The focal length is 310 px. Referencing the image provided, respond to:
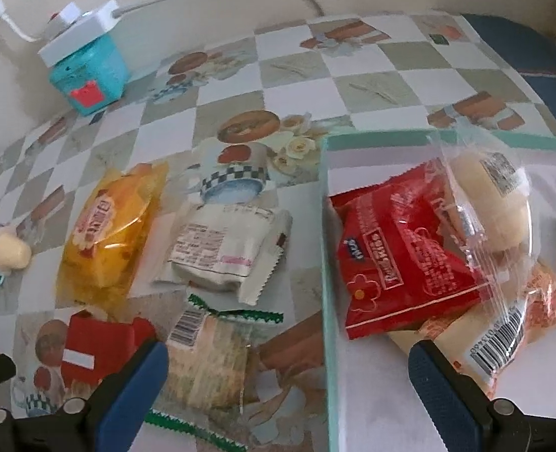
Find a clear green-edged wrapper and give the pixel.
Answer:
[209, 356]

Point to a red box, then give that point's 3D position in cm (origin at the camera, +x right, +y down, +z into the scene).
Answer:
[98, 345], at (-10.6, 6.7, 15.0)

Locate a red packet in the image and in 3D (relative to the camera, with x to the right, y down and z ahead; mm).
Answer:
(401, 260), at (54, 15, 128)

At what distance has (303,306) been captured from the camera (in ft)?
0.55

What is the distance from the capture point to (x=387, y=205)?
0.442ft

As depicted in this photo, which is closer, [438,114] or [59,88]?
[438,114]

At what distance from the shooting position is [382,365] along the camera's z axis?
140mm

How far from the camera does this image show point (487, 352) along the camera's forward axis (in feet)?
0.33

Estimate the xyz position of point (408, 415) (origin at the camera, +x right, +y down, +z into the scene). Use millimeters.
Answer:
(66, 94, 124)

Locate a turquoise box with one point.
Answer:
(89, 73)

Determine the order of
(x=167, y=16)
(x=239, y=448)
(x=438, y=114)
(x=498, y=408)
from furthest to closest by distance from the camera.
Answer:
(x=167, y=16)
(x=438, y=114)
(x=239, y=448)
(x=498, y=408)

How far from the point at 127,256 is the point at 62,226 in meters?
0.12

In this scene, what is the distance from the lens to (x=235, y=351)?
142 millimetres

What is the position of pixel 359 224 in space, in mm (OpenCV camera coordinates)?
(38, -1, 143)

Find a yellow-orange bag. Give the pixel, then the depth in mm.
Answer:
(109,229), 181 mm

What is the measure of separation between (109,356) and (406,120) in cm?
26.3

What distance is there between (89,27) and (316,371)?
0.39 meters

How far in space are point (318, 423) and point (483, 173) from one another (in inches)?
5.56

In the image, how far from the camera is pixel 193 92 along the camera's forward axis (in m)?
0.30

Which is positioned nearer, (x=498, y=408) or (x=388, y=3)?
(x=498, y=408)

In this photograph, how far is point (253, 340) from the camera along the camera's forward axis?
163 millimetres

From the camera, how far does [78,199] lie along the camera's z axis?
0.26 metres
